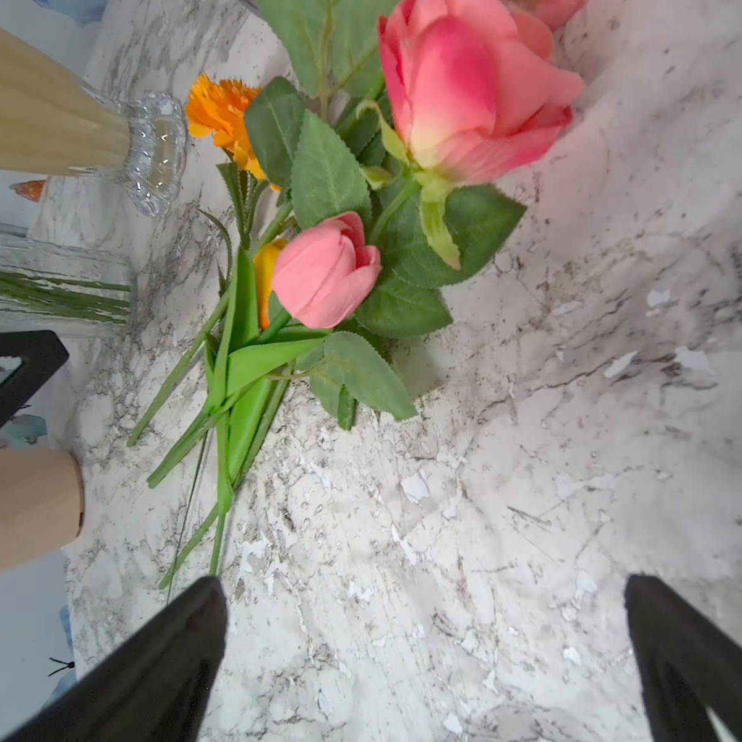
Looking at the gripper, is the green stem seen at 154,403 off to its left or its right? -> left
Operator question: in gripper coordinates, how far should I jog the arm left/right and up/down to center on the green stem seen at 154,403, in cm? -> left: 21.9 centimeters / down: 9.0 centimeters
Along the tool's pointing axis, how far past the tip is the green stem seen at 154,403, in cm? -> 23.1 centimeters
